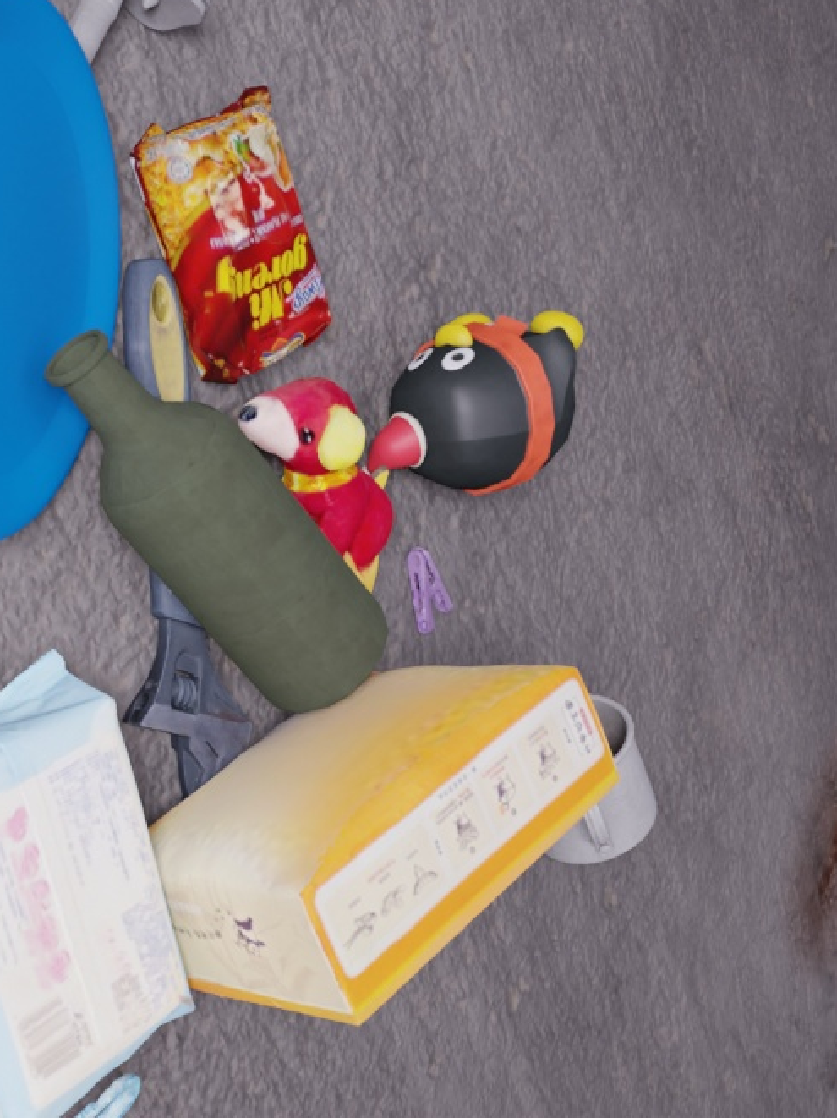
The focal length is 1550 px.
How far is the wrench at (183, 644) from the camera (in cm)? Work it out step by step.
Edge pixels: (125, 266), (207, 782)
True span across the line of sight ~ 25.2 cm
Apparent span = sqrt((207 - 125)**2 + (782 - 266)**2) = 522 px
Distance = focal length * true span / apparent span = 1550 * 25.2 / 522 = 74.8 cm
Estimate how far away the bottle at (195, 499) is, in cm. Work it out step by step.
Edge pixels: (65, 344), (357, 689)
True span across the line of sight ~ 20.4 cm
Apparent span = sqrt((357 - 65)**2 + (689 - 344)**2) = 452 px
Distance = focal length * true span / apparent span = 1550 * 20.4 / 452 = 70.0 cm
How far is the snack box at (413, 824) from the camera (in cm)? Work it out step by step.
Edge pixels: (188, 976), (579, 673)
True span across the line of sight ~ 22.9 cm
Apparent span = sqrt((579 - 188)**2 + (976 - 673)**2) = 495 px
Distance = focal length * true span / apparent span = 1550 * 22.9 / 495 = 71.7 cm
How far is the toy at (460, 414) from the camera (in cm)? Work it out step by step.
Edge pixels: (366, 467), (582, 325)
True span across the line of sight ~ 14.4 cm
Apparent span = sqrt((582 - 366)**2 + (467 - 325)**2) = 258 px
Distance = focal length * true span / apparent span = 1550 * 14.4 / 258 = 86.5 cm
